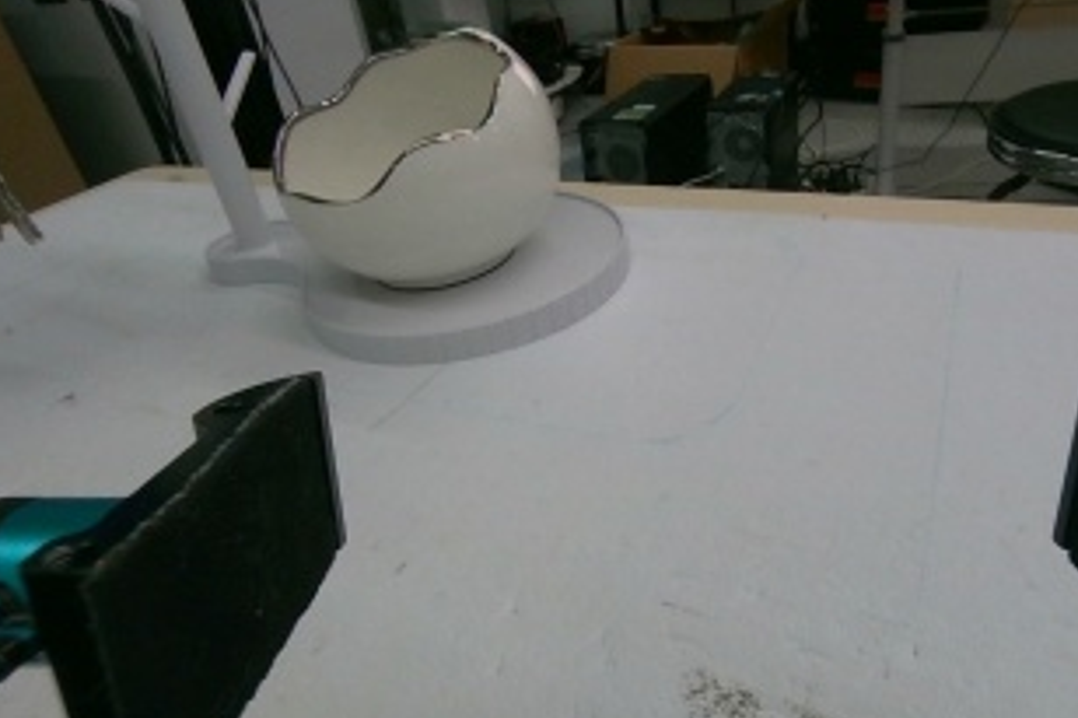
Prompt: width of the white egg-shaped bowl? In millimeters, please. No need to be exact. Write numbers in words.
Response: One hundred twenty-three millimetres

